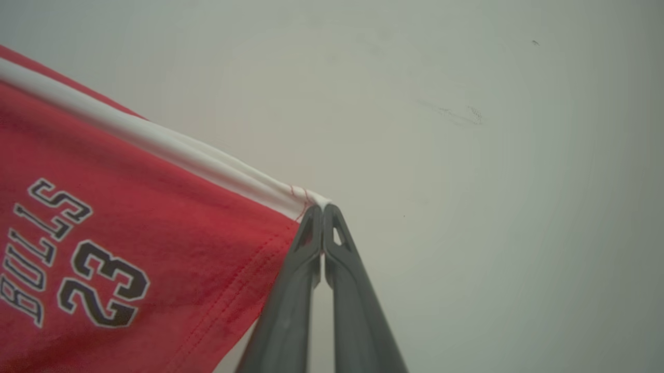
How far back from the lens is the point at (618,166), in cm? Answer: About 17.7 cm.
